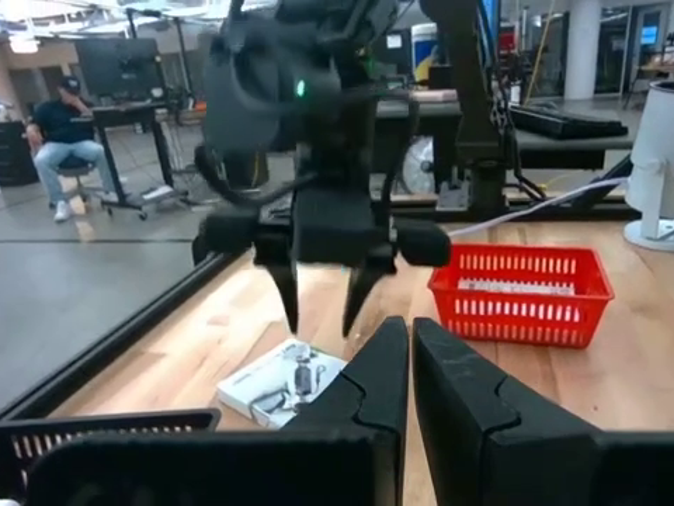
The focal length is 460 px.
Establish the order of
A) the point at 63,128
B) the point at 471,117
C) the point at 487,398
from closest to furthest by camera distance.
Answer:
the point at 487,398 → the point at 471,117 → the point at 63,128

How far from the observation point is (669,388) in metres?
0.343

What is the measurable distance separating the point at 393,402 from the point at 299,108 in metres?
0.219

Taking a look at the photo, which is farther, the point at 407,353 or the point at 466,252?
the point at 466,252

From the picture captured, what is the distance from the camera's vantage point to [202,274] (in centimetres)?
62.2

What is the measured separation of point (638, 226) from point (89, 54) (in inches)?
132.72

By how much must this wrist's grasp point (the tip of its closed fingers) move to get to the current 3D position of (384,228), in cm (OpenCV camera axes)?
(1.4, -3.6, 19.7)

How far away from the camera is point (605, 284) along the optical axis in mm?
386

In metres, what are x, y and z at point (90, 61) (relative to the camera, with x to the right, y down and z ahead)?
(-1.585, -1.238, 3.031)

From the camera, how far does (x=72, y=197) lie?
3.652 metres

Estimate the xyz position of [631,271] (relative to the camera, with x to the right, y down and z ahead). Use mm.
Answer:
(354, 23, 521)

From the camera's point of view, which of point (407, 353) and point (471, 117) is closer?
point (407, 353)

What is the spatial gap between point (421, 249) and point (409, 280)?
220 millimetres

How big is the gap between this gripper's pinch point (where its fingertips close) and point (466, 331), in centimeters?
34.6

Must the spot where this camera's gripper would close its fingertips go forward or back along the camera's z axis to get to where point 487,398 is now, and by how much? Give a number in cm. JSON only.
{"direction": "back", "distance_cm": 4.4}

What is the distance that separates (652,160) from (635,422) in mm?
368

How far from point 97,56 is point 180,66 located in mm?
841

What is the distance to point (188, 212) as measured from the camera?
349.7 centimetres

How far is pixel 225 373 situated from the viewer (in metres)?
0.442

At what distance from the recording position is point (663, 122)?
518 millimetres

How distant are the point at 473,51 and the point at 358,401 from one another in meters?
0.586

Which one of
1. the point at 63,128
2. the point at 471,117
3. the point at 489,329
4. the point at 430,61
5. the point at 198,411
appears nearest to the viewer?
the point at 198,411

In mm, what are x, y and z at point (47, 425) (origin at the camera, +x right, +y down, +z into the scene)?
(-188, 112, 305)

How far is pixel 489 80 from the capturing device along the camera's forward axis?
1.946 feet

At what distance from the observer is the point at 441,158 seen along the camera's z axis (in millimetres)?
1060

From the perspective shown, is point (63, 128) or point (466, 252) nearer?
point (466, 252)

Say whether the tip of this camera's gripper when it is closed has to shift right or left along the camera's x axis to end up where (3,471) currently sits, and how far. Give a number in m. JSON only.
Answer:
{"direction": "left", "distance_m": 0.236}
